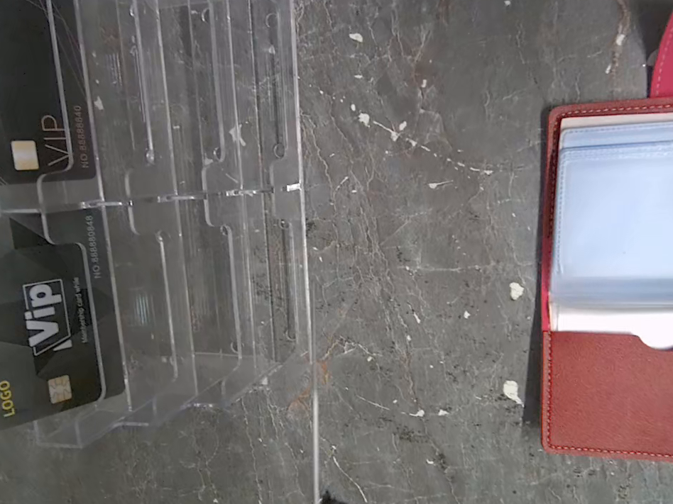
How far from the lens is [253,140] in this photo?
0.26 meters

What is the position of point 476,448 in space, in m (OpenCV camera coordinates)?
(0.078, 0.102, 0.266)

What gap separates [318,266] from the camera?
269mm

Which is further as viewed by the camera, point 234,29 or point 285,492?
point 285,492

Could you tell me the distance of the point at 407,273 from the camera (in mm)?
257

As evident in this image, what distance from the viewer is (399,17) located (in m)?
0.24

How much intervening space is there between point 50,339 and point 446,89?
214 mm

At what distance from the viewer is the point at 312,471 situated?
0.29m

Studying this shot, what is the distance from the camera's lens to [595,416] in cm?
23.7

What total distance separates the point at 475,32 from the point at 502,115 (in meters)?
0.04

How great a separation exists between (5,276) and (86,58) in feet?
0.31

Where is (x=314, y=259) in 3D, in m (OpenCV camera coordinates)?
(-0.013, 0.004, 0.269)

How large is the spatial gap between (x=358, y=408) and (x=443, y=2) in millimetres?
206

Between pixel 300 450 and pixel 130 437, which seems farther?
pixel 130 437

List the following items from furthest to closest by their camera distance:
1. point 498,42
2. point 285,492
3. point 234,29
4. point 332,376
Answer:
point 285,492
point 332,376
point 234,29
point 498,42

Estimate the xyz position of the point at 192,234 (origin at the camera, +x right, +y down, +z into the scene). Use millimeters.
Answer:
(-87, -10, 284)

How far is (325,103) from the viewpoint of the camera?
0.826 ft

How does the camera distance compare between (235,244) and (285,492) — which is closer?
(235,244)

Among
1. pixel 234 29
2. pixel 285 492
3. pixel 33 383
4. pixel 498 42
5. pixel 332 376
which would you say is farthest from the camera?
pixel 285 492

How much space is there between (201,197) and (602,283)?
0.21 metres

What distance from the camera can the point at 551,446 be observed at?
0.24 m

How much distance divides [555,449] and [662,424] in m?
0.05

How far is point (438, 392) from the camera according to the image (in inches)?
10.44
